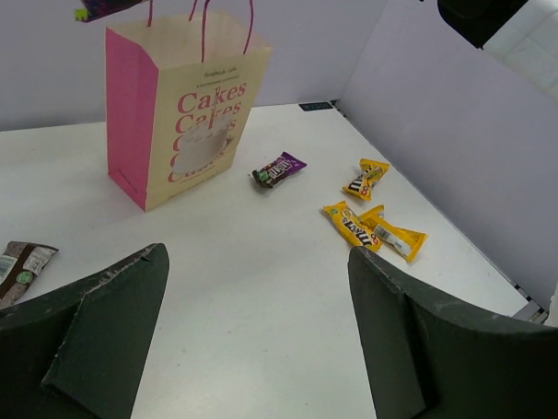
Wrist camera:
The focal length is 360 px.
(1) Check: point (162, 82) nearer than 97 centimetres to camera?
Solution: yes
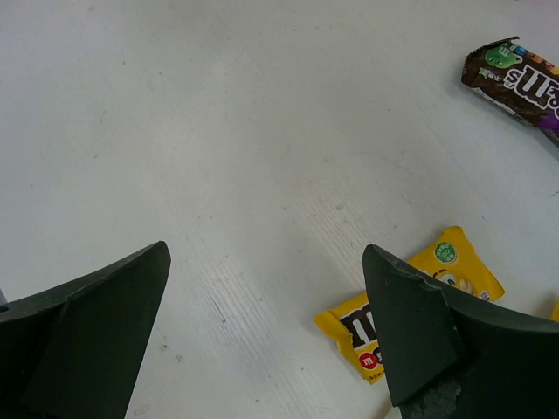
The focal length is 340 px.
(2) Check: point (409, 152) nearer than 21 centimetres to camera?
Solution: no
